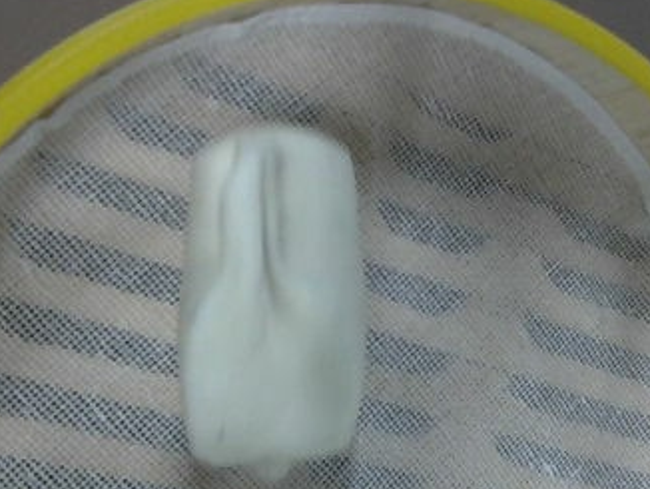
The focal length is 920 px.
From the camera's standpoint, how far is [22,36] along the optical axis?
22.4 centimetres

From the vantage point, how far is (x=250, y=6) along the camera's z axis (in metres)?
0.19

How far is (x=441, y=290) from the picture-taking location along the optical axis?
0.776 ft

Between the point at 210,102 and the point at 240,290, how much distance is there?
43mm

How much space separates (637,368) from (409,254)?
0.233 ft

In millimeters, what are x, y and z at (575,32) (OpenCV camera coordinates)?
(57, -48, 209)

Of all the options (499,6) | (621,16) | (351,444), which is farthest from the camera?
(621,16)

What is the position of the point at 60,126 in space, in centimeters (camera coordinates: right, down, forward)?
(-5.5, -2.4, 19.9)

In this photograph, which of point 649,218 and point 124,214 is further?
point 649,218

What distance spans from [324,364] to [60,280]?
2.36 inches

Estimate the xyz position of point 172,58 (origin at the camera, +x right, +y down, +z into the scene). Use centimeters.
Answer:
(-3.2, -4.0, 20.4)

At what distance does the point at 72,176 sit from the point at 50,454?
61 mm

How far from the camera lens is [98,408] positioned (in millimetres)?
211

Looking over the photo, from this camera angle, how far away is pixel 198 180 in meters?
0.21

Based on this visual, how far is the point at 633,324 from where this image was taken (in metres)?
0.24

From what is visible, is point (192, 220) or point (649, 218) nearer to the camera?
point (192, 220)

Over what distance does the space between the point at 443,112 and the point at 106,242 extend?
8.5 centimetres

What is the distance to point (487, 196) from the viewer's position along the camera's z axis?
0.777 feet

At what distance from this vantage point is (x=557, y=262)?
0.793ft

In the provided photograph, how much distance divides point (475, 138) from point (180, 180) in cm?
7.3

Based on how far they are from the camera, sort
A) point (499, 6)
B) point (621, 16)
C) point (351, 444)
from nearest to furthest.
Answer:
point (499, 6), point (351, 444), point (621, 16)

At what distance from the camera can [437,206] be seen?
0.23 metres
